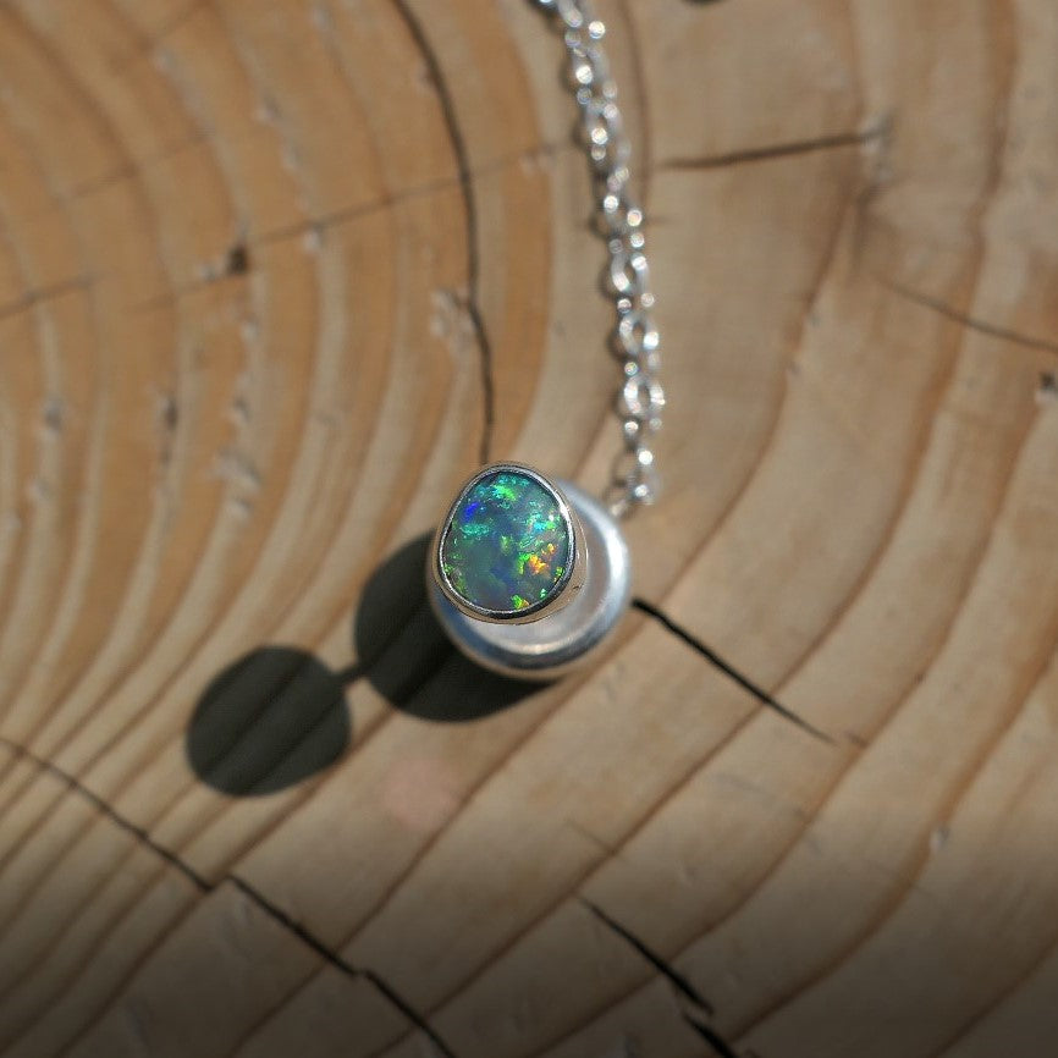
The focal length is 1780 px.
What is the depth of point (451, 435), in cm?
10.9
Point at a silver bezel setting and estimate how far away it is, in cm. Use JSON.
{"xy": [558, 588], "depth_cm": 9.7}
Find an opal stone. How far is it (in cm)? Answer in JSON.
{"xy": [506, 544], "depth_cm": 9.7}
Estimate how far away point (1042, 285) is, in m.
0.102
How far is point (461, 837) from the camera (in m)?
0.101
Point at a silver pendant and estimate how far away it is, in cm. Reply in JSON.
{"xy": [527, 573], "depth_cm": 9.8}
